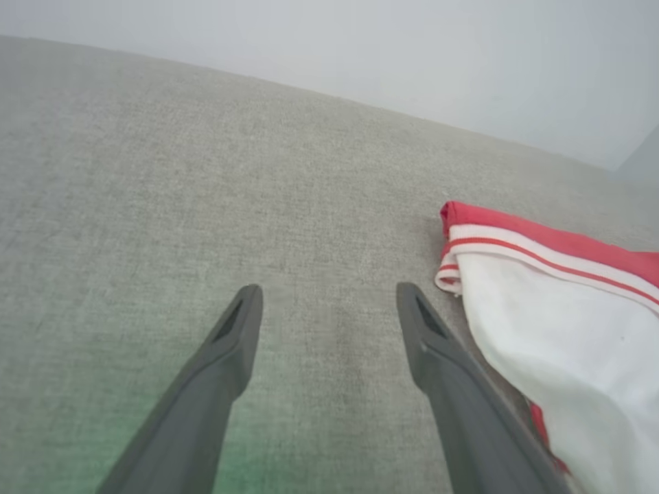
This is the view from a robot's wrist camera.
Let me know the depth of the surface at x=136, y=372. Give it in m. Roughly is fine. 0.12
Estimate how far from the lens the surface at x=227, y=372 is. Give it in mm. 77
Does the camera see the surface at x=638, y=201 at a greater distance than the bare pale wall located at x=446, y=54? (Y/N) N.
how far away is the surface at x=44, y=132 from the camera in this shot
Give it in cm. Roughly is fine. 19
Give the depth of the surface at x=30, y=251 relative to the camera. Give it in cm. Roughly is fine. 14
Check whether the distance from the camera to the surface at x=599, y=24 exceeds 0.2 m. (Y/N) Y.
